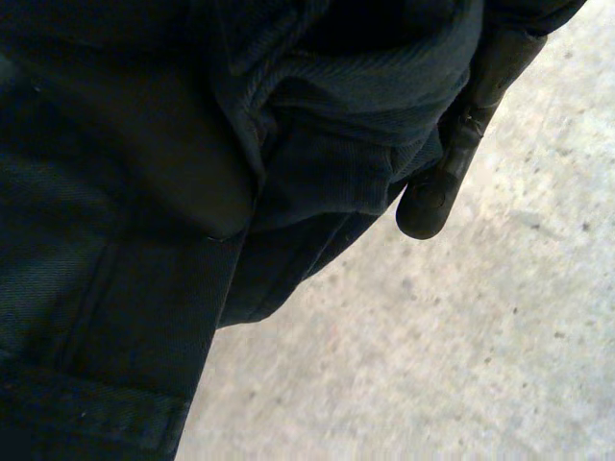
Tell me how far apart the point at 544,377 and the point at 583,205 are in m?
0.240

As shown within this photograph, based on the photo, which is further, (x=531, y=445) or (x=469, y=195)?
(x=469, y=195)

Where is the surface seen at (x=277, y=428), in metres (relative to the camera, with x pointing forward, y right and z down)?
(0.518, -0.037, 0.278)

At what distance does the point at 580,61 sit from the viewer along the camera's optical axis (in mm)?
570

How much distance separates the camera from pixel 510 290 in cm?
50.8

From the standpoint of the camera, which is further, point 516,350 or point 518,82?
point 518,82

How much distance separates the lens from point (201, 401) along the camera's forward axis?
547mm

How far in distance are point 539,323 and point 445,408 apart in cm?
16.6

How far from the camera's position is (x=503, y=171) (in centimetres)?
54.9

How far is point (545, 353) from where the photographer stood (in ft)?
1.580

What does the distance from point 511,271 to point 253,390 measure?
0.396 m

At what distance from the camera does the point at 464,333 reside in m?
0.505

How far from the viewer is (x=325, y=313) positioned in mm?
545

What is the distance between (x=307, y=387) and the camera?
0.525m

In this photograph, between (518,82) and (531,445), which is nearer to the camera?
(531,445)

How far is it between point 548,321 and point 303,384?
0.337m

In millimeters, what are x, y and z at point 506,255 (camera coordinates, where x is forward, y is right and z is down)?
(519, 280, 39)

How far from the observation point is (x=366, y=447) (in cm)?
49.3

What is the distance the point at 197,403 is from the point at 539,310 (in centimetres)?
49.1

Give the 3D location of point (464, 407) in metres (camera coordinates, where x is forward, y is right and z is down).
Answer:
(0.483, 0.207, 0.232)

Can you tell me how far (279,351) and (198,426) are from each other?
6.20 inches
